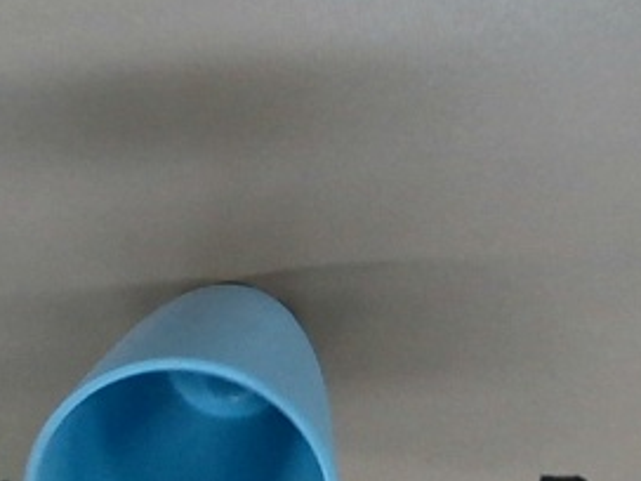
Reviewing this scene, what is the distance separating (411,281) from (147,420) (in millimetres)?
102

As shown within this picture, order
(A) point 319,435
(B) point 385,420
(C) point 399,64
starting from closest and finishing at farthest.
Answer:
1. (A) point 319,435
2. (C) point 399,64
3. (B) point 385,420

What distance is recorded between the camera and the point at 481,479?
342mm

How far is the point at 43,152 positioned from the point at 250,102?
0.245 ft

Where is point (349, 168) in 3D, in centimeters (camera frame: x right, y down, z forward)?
(1.0, -2.5, 31.5)

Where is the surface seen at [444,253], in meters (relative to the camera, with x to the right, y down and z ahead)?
(0.044, 0.004, 0.321)

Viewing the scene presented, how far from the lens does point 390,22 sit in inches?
11.87

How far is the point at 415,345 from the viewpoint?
0.330m

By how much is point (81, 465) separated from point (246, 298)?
7.5cm

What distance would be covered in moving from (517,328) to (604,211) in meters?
0.052

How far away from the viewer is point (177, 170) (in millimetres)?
317

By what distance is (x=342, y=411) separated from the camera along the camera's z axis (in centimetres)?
33.7

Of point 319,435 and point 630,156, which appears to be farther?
point 630,156

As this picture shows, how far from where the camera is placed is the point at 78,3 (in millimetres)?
303

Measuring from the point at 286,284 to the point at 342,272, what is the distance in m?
0.020

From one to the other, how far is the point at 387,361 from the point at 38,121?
0.489ft

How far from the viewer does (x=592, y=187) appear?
0.313 meters

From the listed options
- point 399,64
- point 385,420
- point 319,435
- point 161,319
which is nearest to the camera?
point 319,435

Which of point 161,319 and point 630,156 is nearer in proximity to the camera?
point 161,319

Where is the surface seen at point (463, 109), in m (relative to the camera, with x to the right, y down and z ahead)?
(0.049, -0.045, 0.308)

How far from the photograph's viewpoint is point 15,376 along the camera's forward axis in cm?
33.8

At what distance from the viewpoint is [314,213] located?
31.9 centimetres
